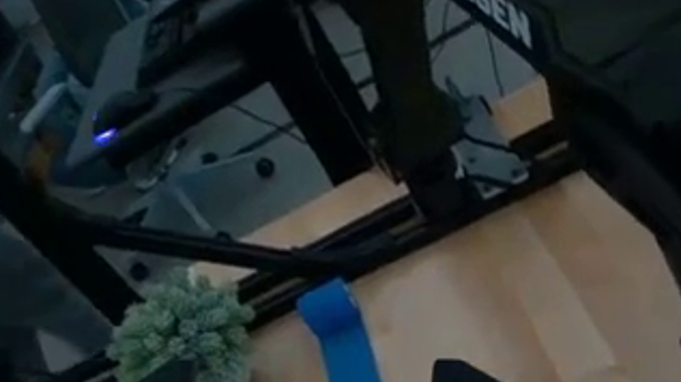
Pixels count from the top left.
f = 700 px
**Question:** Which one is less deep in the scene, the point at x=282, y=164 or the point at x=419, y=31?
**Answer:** point at x=419, y=31

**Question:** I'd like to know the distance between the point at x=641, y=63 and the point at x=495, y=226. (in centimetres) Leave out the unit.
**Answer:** 49.5

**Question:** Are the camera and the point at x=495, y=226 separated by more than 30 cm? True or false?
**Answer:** True

